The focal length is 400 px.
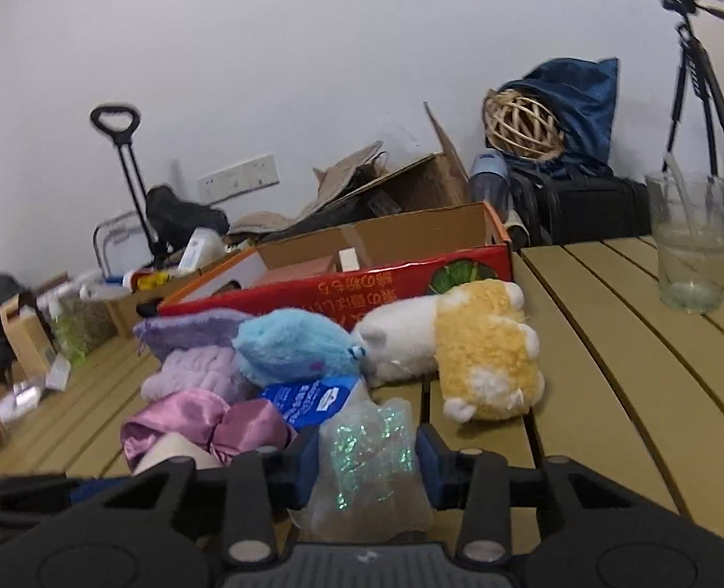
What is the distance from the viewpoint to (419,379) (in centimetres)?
26.4

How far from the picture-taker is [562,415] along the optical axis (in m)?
0.191

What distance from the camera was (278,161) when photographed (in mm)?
1073

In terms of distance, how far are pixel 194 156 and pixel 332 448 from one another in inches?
46.90

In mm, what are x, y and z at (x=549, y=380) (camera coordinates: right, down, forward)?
(116, 51, 225)

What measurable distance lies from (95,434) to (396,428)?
1.048 ft

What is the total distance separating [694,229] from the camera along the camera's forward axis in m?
0.221

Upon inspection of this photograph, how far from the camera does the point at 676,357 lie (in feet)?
0.680

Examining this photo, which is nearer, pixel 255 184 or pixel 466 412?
pixel 466 412

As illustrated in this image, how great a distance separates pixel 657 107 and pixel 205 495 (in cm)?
131.0

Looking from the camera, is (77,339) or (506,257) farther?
(77,339)

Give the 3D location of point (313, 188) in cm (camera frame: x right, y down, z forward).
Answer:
(-13.4, -29.7, 108.5)

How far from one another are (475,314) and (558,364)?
0.252 feet

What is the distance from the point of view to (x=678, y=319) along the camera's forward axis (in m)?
0.242

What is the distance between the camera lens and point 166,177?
1.127m

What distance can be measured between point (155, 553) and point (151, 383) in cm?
27.3

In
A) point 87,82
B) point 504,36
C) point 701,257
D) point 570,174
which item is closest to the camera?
point 701,257

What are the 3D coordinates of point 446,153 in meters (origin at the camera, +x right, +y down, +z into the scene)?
(0.150, -0.258, 0.686)

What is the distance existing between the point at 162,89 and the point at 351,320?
45.77 inches

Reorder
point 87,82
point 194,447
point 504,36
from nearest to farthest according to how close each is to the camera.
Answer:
point 194,447 → point 504,36 → point 87,82

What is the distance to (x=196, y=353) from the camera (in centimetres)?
28.7

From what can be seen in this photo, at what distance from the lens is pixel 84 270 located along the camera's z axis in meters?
1.272

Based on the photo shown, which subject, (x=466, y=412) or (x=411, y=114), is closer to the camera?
(x=466, y=412)
